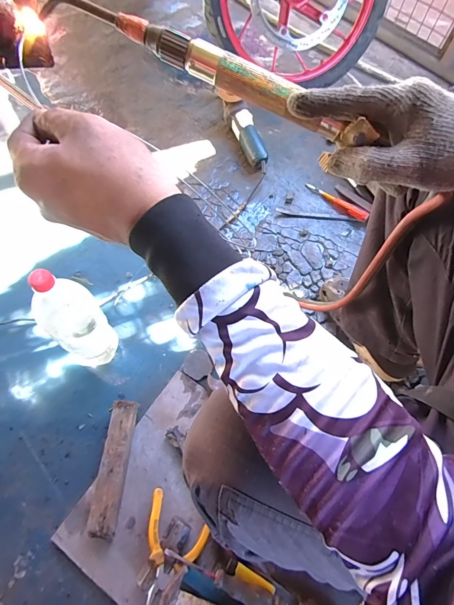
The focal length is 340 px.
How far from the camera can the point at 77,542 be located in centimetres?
57.8

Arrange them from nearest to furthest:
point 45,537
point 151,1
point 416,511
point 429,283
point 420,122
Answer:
1. point 416,511
2. point 420,122
3. point 429,283
4. point 45,537
5. point 151,1

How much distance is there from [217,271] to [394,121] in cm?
20.8

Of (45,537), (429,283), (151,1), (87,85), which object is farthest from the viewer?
(151,1)

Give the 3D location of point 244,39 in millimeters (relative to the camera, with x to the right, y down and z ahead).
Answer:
(68, -1002, 1280)

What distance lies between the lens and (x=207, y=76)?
302 millimetres

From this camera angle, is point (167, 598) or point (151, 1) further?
point (151, 1)

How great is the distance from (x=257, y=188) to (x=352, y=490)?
2.969 feet

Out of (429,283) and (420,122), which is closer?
(420,122)

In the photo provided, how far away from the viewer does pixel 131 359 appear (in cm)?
75.9

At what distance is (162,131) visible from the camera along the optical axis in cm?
105.9

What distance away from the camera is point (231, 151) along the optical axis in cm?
103.8

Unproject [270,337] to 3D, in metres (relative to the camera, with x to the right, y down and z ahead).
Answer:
(0.025, 0.020, 0.191)

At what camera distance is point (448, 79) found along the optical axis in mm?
1250

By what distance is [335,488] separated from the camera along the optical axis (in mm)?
169

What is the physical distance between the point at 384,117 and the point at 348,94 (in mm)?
34

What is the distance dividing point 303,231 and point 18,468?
835 millimetres

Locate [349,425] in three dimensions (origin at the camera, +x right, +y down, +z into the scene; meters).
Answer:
(0.064, 0.064, 0.176)

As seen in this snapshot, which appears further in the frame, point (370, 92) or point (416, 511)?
point (370, 92)

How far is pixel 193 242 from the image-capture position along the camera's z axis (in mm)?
195

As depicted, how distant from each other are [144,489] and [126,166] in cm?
60.0

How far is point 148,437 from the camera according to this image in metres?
0.66

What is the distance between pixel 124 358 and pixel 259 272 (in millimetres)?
618
